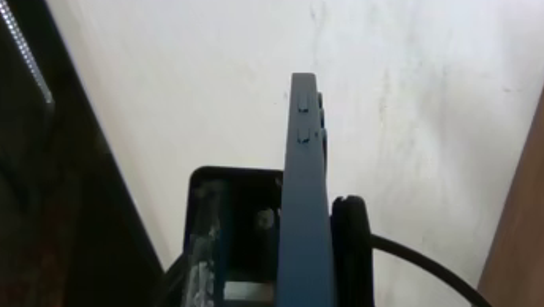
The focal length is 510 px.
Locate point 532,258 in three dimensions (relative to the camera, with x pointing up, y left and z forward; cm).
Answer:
(-10.6, -26.2, 49.0)

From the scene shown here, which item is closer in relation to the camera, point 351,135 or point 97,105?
point 97,105

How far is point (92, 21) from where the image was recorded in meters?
0.374

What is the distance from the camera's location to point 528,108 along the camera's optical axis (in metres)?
0.459

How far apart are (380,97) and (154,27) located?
19.0 centimetres

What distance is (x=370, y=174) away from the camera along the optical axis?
0.498 m

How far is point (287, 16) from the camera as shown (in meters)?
0.383

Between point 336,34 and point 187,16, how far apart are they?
0.110 metres

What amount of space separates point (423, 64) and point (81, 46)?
26.3cm

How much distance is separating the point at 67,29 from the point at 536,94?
39.0 centimetres

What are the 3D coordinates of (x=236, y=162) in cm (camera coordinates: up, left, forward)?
(-0.8, 3.1, 47.1)

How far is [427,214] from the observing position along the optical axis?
546 mm

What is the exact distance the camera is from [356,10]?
0.382 meters

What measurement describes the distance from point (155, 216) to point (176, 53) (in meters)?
0.182

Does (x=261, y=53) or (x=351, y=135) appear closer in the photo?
(x=261, y=53)

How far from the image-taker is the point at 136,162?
0.462 metres

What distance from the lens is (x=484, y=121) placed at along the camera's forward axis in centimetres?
46.5

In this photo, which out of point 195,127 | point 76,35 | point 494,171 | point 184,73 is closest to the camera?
point 76,35

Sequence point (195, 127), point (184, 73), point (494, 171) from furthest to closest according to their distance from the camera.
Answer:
point (494, 171) > point (195, 127) > point (184, 73)

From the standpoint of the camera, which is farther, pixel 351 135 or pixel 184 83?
pixel 351 135

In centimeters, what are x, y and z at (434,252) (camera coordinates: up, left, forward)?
(-11.8, -19.5, 59.5)

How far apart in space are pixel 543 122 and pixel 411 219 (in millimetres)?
172

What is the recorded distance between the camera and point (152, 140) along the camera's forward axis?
1.467ft
